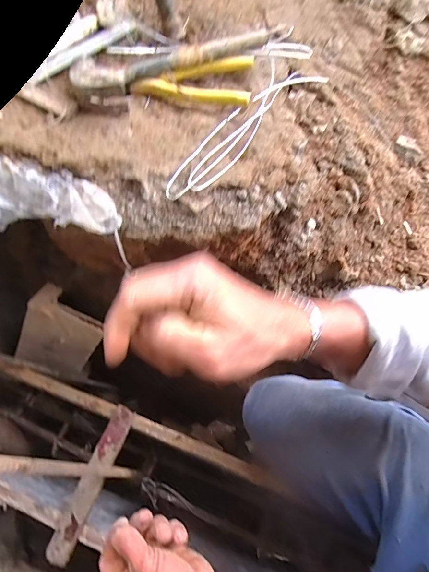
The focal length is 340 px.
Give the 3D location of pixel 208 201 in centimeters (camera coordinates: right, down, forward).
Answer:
(-0.6, -8.7, 34.9)

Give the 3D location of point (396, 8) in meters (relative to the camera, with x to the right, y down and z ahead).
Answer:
(0.359, -0.548, 0.674)

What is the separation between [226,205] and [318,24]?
55.3 centimetres

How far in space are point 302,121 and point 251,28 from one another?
27.1 centimetres

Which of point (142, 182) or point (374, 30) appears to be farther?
point (374, 30)

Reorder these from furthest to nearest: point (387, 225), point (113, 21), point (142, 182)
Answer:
1. point (113, 21)
2. point (387, 225)
3. point (142, 182)

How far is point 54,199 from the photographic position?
36.9 centimetres

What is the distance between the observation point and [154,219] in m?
0.356

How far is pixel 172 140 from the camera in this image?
39.3 cm

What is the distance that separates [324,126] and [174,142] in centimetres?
23.4

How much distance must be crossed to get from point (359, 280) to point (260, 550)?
1.750 ft

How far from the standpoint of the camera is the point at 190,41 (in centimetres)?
53.0

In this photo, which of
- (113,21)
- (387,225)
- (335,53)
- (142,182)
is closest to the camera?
(142,182)

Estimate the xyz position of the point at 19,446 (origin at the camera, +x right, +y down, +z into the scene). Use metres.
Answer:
(-0.399, 0.329, 0.699)

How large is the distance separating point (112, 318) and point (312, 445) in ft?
0.909

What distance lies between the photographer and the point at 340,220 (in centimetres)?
42.8

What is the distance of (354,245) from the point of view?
1.479 feet

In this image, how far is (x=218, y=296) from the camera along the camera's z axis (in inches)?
8.63

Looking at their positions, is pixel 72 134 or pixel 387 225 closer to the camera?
pixel 72 134

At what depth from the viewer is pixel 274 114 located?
416 millimetres

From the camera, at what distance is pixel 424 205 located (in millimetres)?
582

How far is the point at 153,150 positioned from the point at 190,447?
1.391ft
